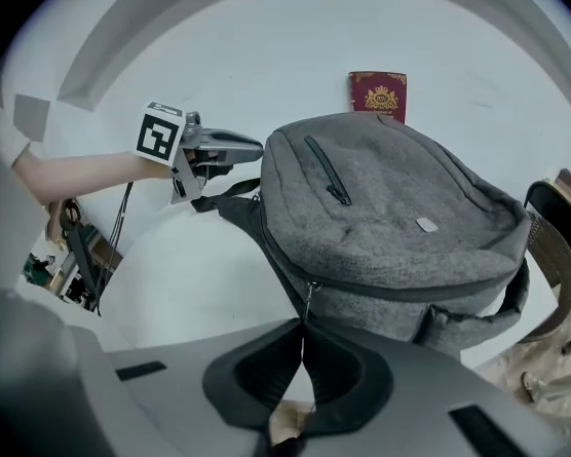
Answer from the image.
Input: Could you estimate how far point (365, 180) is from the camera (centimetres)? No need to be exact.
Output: 18 cm
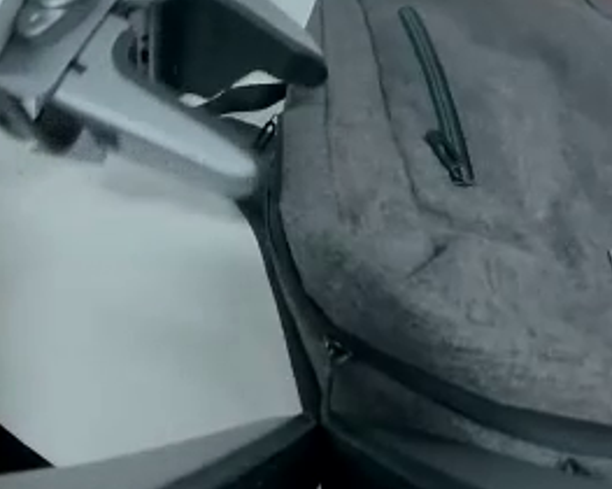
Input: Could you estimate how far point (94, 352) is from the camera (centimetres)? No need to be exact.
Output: 20 cm
